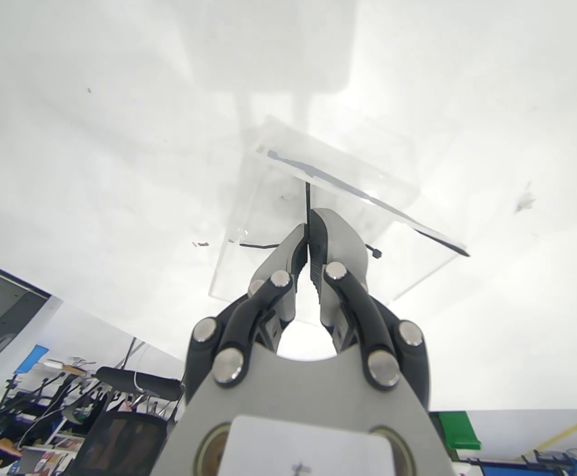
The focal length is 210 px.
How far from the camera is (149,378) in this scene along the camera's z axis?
1353 mm

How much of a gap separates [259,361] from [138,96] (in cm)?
12.2

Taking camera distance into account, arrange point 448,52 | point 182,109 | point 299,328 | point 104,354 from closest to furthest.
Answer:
1. point 448,52
2. point 182,109
3. point 299,328
4. point 104,354

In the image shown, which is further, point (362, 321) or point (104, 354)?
point (104, 354)

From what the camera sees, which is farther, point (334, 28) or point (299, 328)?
point (299, 328)

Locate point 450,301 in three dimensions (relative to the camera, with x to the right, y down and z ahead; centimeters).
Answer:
(13.7, 5.3, 16.4)

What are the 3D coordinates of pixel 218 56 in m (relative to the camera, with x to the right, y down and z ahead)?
(-0.028, -0.074, 0.080)

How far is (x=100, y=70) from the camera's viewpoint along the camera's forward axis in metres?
0.091

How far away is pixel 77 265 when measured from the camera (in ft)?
0.647

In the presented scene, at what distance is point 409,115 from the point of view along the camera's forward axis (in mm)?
82

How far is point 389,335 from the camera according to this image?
65 millimetres

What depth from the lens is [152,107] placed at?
9.8 centimetres

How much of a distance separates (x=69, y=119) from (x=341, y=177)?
140 mm

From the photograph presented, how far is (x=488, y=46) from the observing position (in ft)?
0.208

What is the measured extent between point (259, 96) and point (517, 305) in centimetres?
24.3

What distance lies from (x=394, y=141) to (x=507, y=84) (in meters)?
0.045

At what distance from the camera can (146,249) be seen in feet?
0.557

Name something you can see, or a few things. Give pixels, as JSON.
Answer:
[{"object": "thin black zip tie", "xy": [307, 197]}, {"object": "clear acrylic block", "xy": [400, 252]}]
